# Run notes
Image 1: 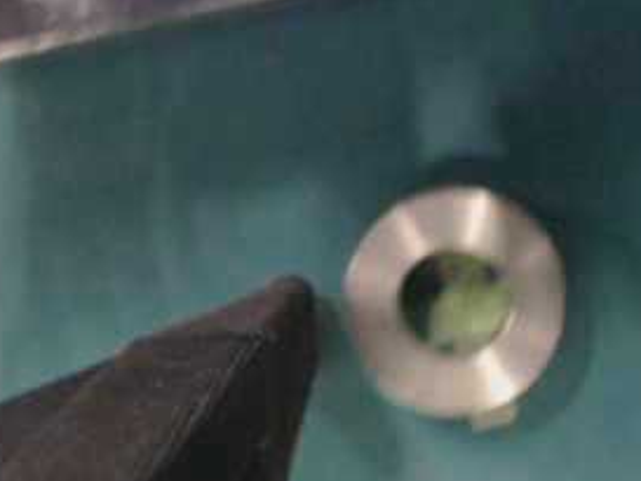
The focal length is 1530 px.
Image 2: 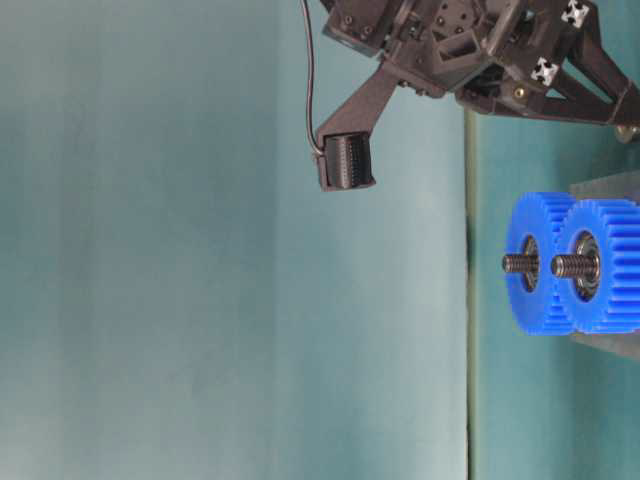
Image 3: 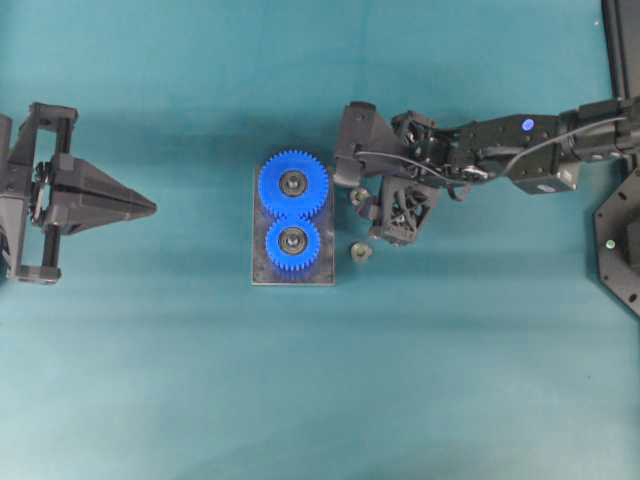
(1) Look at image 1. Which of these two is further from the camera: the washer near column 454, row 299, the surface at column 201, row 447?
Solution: the washer near column 454, row 299
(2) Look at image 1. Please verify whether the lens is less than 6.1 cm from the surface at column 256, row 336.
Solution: no
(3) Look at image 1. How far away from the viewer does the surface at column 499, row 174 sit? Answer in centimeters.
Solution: 16.2 cm
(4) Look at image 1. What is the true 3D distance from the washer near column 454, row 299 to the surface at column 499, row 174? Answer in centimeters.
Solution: 1.4 cm
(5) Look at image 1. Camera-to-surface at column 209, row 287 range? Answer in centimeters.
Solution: 16.6 cm
